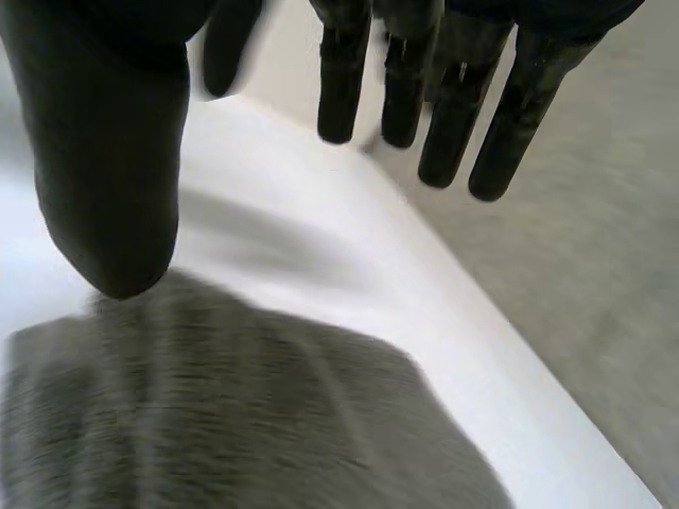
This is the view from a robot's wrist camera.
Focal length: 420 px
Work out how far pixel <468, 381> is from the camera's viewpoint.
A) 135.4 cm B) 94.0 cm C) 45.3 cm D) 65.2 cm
C) 45.3 cm
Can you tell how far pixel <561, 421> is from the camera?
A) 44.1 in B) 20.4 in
B) 20.4 in
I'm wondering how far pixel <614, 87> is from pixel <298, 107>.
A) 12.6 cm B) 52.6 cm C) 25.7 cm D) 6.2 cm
B) 52.6 cm
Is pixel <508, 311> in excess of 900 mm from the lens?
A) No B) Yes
A) No
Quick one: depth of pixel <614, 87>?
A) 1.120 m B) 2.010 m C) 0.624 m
C) 0.624 m
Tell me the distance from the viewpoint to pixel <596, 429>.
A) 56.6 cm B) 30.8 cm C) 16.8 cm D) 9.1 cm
A) 56.6 cm
